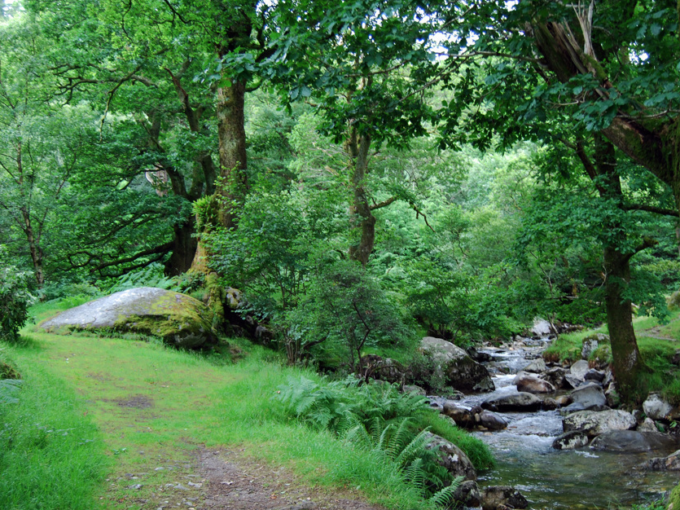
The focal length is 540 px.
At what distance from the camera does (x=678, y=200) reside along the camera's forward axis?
185 inches

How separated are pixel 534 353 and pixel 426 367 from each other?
36.6 ft

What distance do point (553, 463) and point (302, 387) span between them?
188 inches

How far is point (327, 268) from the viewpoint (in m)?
10.3

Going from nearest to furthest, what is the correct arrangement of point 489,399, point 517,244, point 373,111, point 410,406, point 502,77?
1. point 502,77
2. point 373,111
3. point 410,406
4. point 517,244
5. point 489,399

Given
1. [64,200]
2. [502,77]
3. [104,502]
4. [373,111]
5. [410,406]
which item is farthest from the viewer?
[64,200]

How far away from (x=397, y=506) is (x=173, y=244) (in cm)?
1627

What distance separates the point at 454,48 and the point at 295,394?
510 cm

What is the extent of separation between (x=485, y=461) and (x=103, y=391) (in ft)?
20.4

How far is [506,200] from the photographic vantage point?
28.1 metres

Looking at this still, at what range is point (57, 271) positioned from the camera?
57.1 feet

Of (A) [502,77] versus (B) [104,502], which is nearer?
(B) [104,502]

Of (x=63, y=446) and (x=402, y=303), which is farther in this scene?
(x=402, y=303)

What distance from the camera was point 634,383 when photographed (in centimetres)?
1192

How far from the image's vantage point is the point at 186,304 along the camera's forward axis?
13052 mm

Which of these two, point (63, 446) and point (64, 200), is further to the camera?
point (64, 200)

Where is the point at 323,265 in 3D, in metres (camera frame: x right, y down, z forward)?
(-0.29, 0.20, 10.48)

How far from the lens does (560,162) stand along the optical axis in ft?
33.8

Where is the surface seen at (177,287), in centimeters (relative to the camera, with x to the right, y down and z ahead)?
(-427, 86, 1474)

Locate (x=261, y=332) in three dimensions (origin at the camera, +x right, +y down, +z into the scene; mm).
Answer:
(-2014, 2019, 14241)

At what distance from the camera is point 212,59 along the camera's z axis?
6118mm

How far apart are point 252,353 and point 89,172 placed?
877cm

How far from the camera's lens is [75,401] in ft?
24.1
